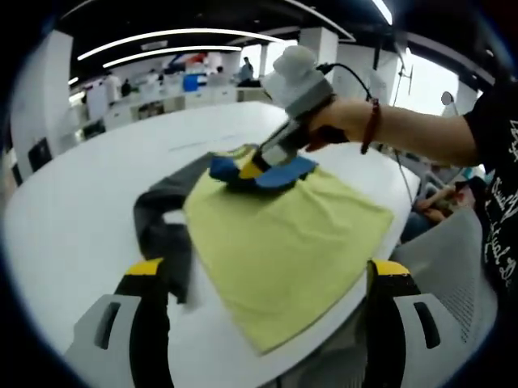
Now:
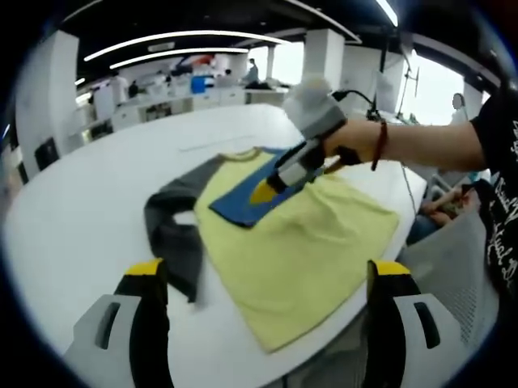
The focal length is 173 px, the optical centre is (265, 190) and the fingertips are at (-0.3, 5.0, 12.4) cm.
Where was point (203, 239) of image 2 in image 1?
[193, 239]
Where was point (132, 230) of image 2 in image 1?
[121, 231]
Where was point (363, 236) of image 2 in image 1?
[355, 233]
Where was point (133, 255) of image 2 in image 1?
[122, 257]
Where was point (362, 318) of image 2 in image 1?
[356, 317]
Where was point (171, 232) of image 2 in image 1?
[160, 232]
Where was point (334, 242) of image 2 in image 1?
[326, 239]
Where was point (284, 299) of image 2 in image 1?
[276, 299]
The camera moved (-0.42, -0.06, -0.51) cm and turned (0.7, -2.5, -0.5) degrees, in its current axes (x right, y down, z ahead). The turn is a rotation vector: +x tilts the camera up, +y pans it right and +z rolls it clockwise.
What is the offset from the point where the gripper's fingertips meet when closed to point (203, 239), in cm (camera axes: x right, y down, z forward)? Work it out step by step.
Match in image 1: (193, 239)
Lens distortion: small
With the camera's turn undone = (193, 239) rotated by (-0.7, 2.5, 0.5) degrees = (201, 240)
Parallax in x = 201 - 203 = -2 px, too small to triangulate
Depth: about 24.0 cm
Right of the camera: about -9.4 cm
Down from the camera: about 7.4 cm
From the fingertips = (right, down, depth) - fingertips = (-9.4, 7.4, 24.0) - (-0.3, 5.0, 12.4) = (-9.1, 2.4, 11.6) cm
Is that point where the fingertips would close? no
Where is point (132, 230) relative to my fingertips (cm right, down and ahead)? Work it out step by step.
Match in image 1: (121, 231)
Lens distortion: too large to triangulate
Depth: about 23.1 cm
Right of the camera: about -23.6 cm
Down from the camera: about 7.2 cm
From the fingertips = (right, down, depth) - fingertips = (-23.6, 7.2, 23.1) - (-0.3, 5.0, 12.4) = (-23.3, 2.2, 10.7) cm
Is that point where the fingertips would close? no
